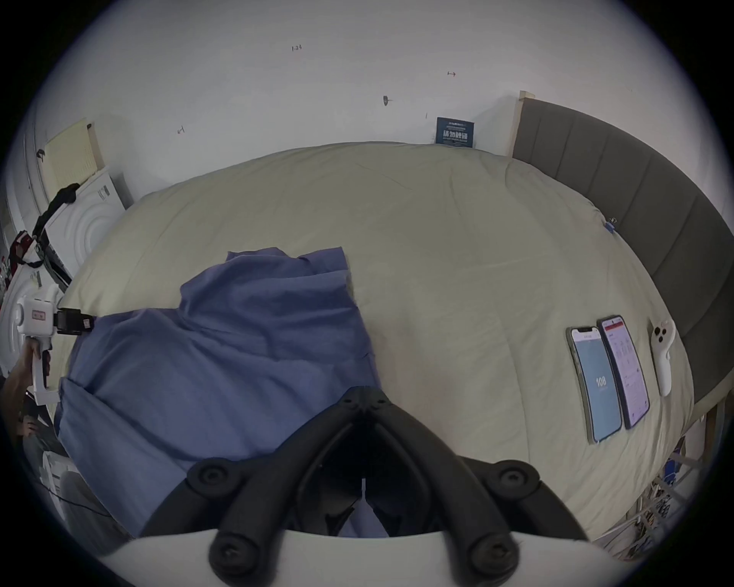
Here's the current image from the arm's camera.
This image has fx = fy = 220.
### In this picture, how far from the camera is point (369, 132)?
73.5 cm

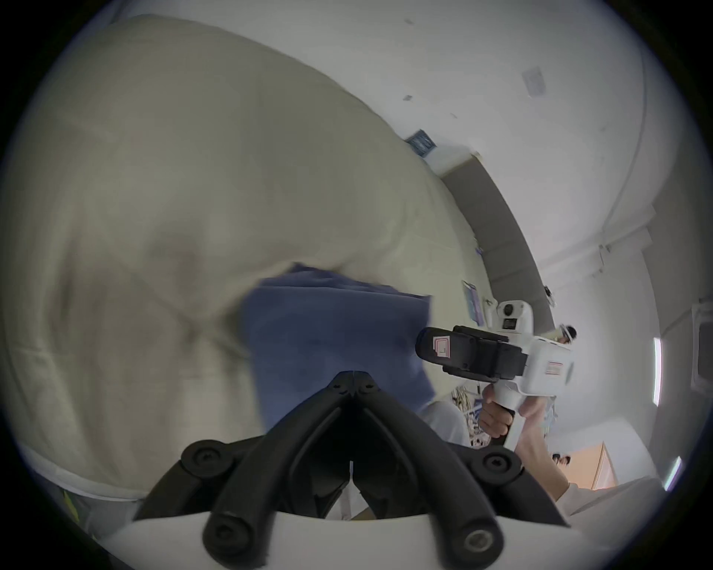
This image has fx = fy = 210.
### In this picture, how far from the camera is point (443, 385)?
38.0 cm

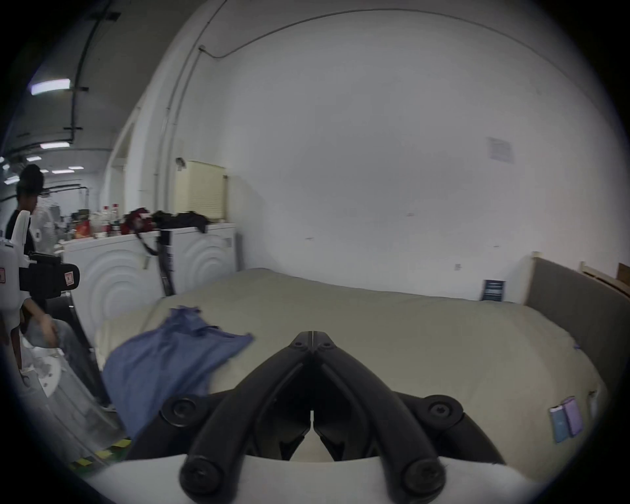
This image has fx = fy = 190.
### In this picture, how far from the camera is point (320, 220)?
120.0 cm

